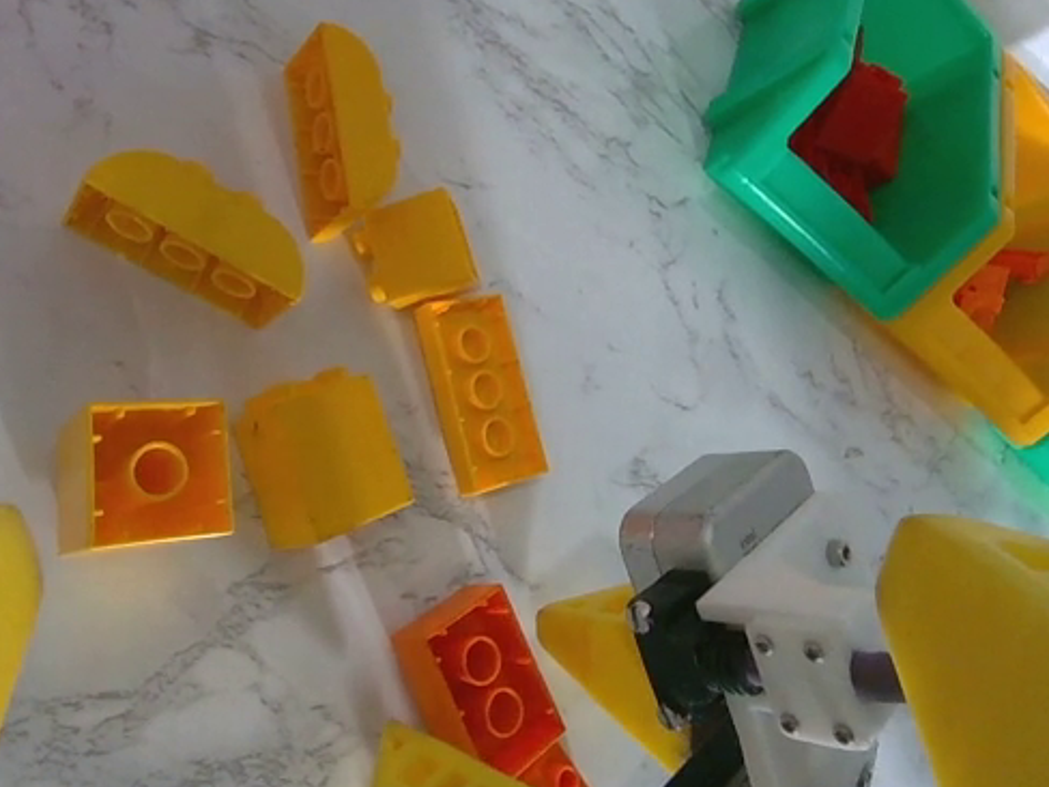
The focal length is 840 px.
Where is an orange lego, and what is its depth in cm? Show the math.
Position in the image: (482, 697)
Opposite edges: (421, 713), (533, 663)
Span in the image = √((533 − 421)² + (713 − 663)²) = 123 px
True span ≈ 3.6 cm
Distance = focal length × true span ÷ span in the image = 840 × 3.6 ÷ 123 = 24.6 cm
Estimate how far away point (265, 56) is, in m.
0.288
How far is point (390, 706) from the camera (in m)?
0.244
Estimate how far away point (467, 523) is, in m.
0.277
